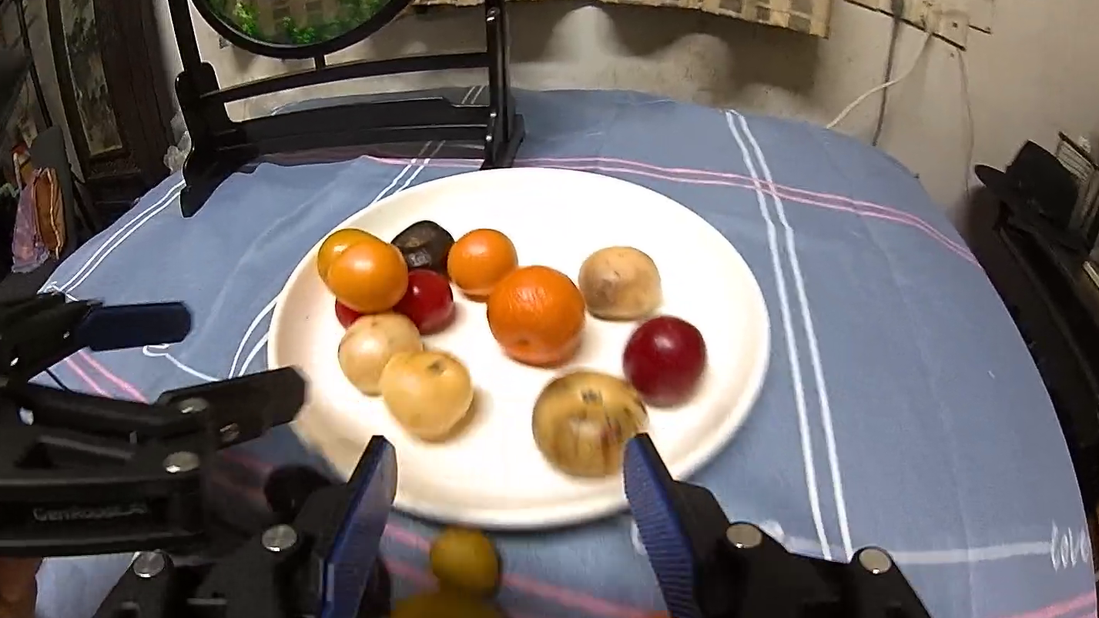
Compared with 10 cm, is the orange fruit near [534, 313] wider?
no

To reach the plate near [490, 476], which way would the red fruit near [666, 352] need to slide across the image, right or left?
left

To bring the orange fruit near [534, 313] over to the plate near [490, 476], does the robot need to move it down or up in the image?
down

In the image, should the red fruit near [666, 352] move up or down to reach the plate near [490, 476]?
down

